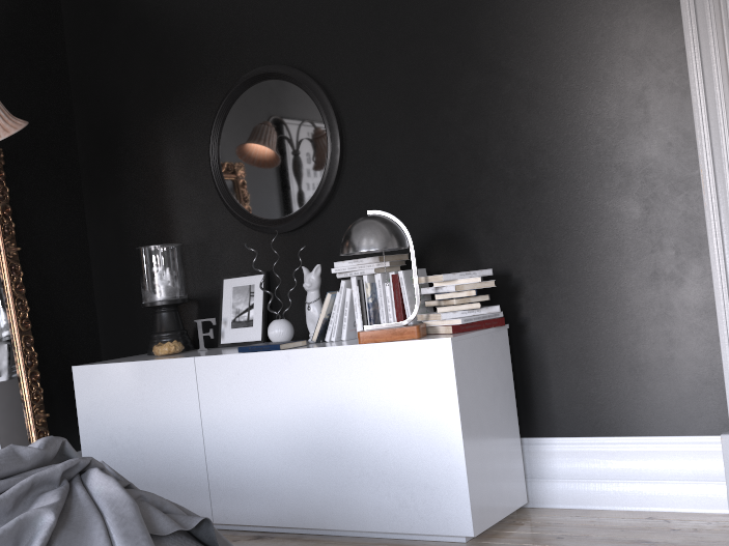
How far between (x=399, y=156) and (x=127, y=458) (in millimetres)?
2154

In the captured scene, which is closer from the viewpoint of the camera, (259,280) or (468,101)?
(468,101)

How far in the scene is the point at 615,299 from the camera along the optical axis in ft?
13.4

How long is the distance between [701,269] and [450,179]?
4.23 feet

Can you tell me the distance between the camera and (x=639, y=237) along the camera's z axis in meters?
4.01

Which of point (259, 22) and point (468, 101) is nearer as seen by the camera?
point (468, 101)

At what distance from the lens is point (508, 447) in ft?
13.7

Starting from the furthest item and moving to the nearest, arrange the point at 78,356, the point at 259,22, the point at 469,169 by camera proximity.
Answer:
the point at 78,356 → the point at 259,22 → the point at 469,169

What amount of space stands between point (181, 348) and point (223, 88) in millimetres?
1498

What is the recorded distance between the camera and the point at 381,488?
406 cm

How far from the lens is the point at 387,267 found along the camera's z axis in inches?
175

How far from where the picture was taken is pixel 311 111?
4.94 meters

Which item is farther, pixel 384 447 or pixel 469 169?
pixel 469 169

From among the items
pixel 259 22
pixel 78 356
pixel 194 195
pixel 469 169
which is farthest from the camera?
pixel 78 356

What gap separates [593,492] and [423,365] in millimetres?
1034

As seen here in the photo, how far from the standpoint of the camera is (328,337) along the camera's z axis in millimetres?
4575

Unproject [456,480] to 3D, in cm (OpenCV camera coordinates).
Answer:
(39, 87, 384)

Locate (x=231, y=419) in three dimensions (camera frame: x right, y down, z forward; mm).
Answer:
(-646, 714, 4528)

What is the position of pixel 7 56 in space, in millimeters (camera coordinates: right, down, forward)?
(-2143, -1305, 5668)

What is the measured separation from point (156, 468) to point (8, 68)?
103 inches

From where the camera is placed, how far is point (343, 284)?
4487 mm

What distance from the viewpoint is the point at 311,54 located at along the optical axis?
495 cm

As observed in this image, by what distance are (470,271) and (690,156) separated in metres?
1.08
